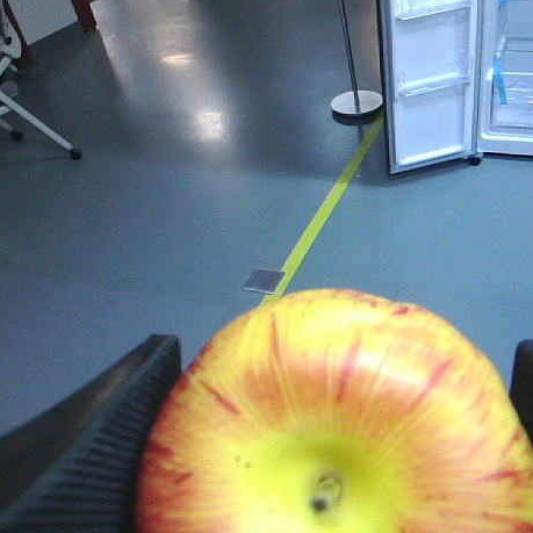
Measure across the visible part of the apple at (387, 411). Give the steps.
True span ≈ 5.9 cm
Edge pixels: (161, 411), (513, 411)
Span in pixels = 513 - 161 = 352 px
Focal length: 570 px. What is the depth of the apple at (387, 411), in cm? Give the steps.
Depth = focal length * true span / span in pixels = 570 * 5.9 / 352 = 9.6 cm
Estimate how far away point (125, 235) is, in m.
2.262
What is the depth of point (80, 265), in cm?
213.5
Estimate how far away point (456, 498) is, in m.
0.087
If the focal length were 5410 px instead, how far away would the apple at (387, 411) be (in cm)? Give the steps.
Depth = focal length * true span / span in pixels = 5410 * 5.9 / 352 = 90.7 cm
